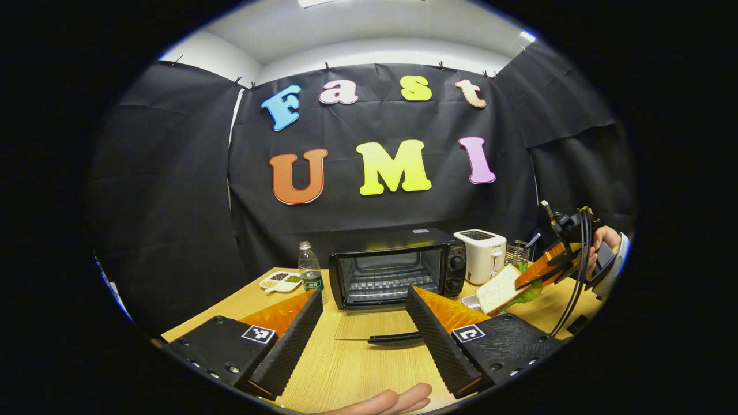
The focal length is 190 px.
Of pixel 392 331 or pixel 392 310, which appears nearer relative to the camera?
pixel 392 331

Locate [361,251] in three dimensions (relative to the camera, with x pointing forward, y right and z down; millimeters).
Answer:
(395, -13, 98)

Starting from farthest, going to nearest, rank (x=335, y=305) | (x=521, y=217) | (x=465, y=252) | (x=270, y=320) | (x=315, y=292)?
1. (x=521, y=217)
2. (x=335, y=305)
3. (x=465, y=252)
4. (x=315, y=292)
5. (x=270, y=320)

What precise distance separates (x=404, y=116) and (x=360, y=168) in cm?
41.4

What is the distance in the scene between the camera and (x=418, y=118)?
0.85m

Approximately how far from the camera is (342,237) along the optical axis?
0.86 meters

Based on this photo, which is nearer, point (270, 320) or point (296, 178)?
point (270, 320)

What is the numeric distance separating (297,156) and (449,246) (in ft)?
2.69

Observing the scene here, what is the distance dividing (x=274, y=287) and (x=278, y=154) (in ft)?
2.35

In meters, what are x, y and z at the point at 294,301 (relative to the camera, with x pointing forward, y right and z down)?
(0.109, -0.051, 0.072)

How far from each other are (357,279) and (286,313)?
18.30 inches

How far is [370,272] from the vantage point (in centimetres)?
57.5

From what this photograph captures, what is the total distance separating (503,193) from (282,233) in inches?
45.16

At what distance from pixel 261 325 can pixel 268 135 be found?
1044mm

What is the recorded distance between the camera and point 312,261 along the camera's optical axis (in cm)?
45.2

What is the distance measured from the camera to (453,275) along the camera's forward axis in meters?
0.37

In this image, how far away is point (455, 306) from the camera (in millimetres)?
95

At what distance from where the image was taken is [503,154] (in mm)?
756

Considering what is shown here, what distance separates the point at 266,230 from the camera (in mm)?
835

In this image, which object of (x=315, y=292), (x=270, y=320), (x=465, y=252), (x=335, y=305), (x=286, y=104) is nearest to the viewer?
(x=270, y=320)

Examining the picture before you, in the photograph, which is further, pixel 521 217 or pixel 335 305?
pixel 521 217

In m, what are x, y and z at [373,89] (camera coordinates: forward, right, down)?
(0.851, 0.036, -0.808)

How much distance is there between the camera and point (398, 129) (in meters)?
0.86
